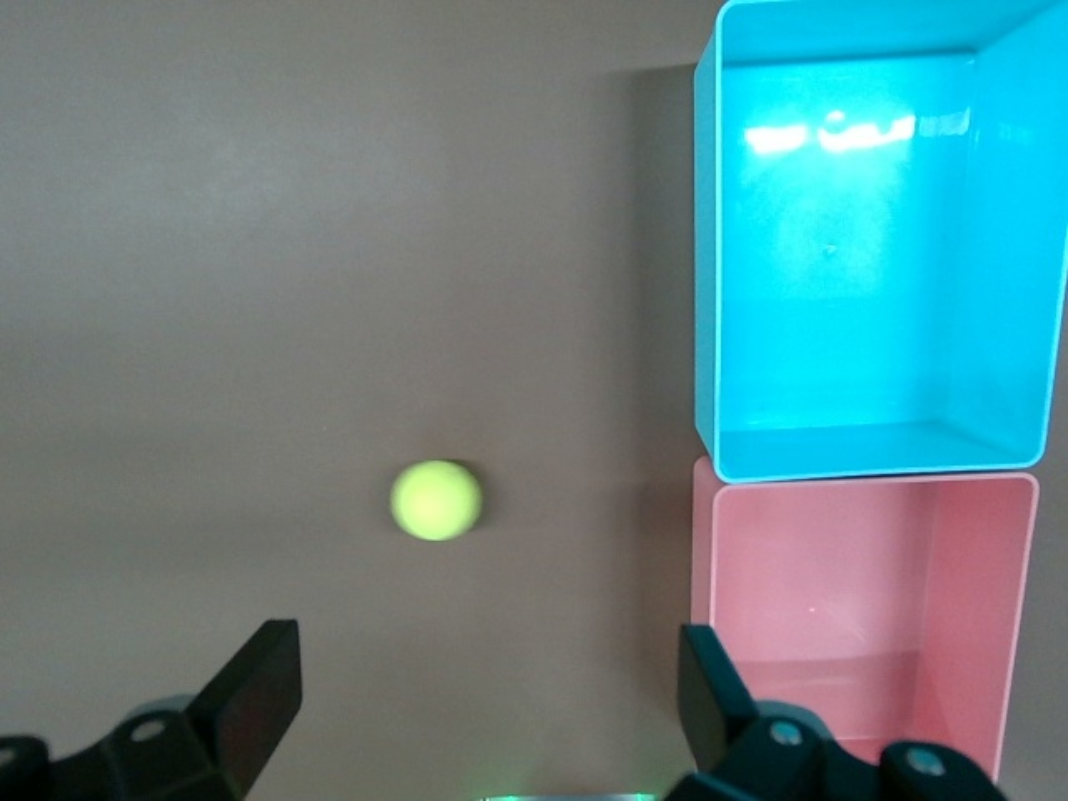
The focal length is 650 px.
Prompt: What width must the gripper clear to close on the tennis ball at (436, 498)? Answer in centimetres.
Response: ~8.0 centimetres

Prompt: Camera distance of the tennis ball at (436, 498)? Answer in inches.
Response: ~20.9 inches

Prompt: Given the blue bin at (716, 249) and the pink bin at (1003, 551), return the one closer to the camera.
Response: the blue bin

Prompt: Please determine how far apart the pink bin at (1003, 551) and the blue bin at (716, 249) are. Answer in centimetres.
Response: ~33.7 centimetres

